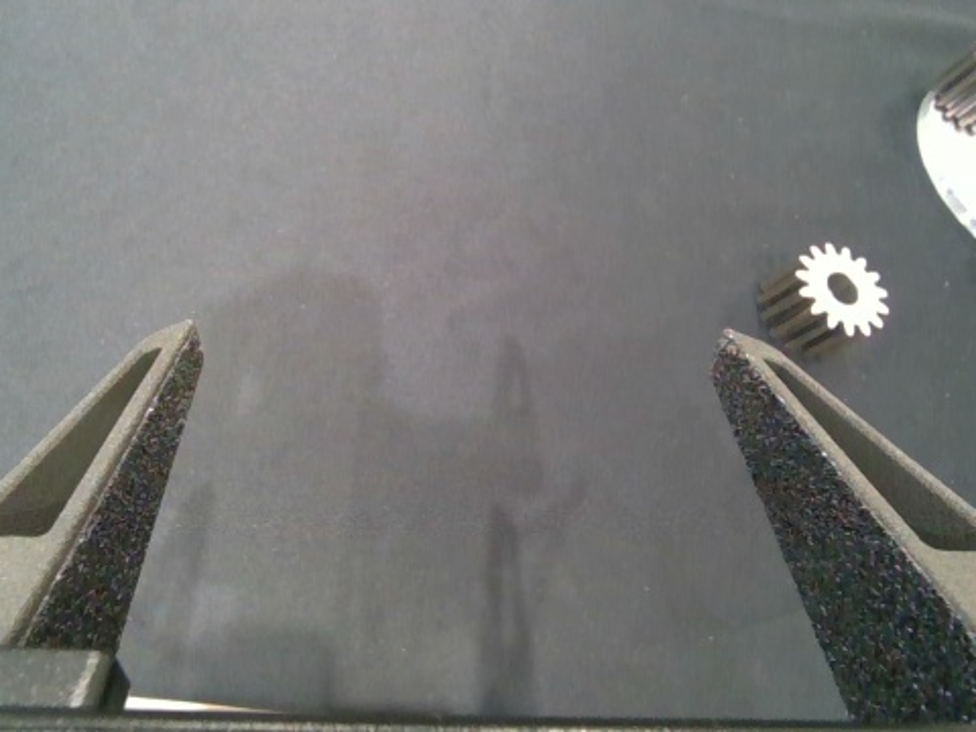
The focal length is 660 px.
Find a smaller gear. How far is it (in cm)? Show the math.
Pixel: (824, 308)
Edges: (796, 266), (850, 337)
Span in pixels = √((850 − 796)² + (337 − 266)²) = 89 px
Physical span ≈ 3.5 cm
Depth = focal length × physical span / span in pixels = 660 × 3.5 / 89 = 26.0 cm
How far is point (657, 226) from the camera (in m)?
0.29
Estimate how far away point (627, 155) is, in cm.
30.3
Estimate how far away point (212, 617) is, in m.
0.20
